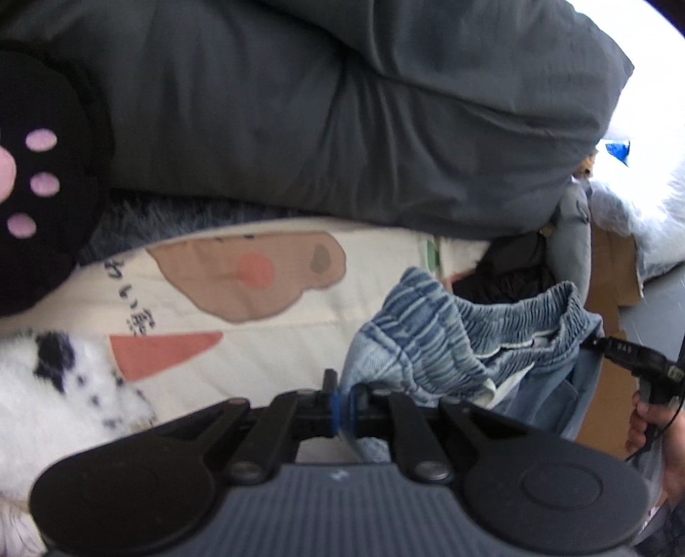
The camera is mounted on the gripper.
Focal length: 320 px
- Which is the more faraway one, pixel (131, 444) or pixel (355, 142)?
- pixel (355, 142)
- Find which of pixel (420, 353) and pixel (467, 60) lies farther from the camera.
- pixel (467, 60)
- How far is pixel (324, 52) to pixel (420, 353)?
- 0.239 m
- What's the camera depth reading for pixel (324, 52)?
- 0.200 m
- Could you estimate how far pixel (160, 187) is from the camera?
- 0.252 m
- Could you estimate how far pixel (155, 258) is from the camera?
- 0.247 m
